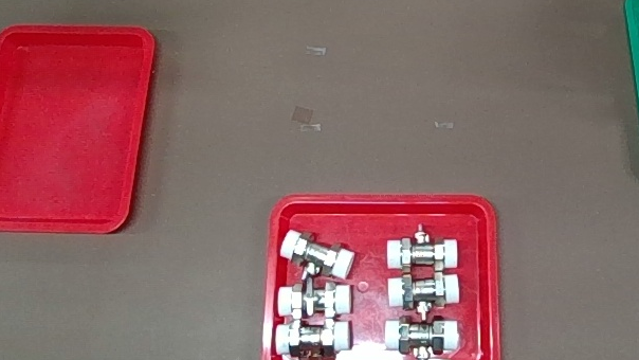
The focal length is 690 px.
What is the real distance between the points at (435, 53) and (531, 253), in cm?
35.6
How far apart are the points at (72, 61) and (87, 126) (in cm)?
11.8
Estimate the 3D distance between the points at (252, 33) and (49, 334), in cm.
54.4
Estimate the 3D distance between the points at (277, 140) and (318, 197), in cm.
12.3
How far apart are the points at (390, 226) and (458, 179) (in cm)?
12.8
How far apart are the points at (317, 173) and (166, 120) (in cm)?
26.1
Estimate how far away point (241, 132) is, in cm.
110.4
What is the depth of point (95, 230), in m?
1.03
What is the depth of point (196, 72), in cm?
113.8
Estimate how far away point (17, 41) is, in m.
1.14
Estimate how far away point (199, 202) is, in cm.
106.6
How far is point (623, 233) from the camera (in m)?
1.05
